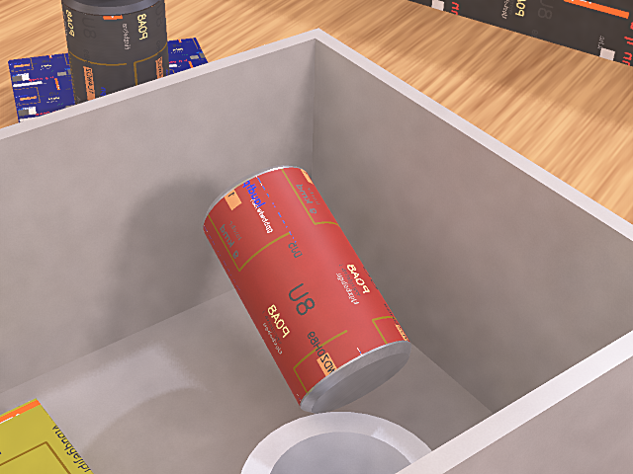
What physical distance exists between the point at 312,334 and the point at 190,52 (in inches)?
18.00

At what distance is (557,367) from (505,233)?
76 mm

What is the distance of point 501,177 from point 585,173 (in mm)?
313

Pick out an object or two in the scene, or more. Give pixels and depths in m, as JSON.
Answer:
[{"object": "can", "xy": [305, 288], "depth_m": 0.525}]

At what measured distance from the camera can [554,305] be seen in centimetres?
53.4

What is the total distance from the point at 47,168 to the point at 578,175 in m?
0.438

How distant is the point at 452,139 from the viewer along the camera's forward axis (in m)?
0.553

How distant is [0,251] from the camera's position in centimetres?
56.4

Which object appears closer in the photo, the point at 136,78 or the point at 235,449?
the point at 235,449

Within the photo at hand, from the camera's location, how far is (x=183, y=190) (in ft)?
2.042

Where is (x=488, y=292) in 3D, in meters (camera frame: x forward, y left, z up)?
(0.576, -0.095, -0.031)

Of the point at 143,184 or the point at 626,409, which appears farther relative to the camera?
the point at 143,184

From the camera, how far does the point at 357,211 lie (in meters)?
0.656

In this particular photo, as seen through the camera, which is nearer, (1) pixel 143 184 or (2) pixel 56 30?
(1) pixel 143 184

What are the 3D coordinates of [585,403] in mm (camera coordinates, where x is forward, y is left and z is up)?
(410, -106, -66)

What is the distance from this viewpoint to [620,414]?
1.441 ft

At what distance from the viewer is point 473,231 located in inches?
22.33

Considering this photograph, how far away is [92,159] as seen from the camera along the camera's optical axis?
1.869 ft
